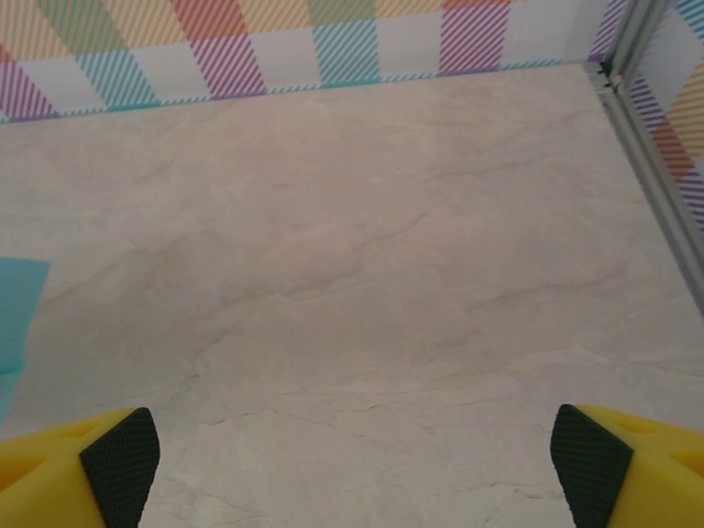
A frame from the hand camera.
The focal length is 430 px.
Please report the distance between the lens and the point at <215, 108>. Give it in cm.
It's about 64.1 cm away.
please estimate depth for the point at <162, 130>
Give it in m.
It's about 0.628 m away.
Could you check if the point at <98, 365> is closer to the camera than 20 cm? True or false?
False.
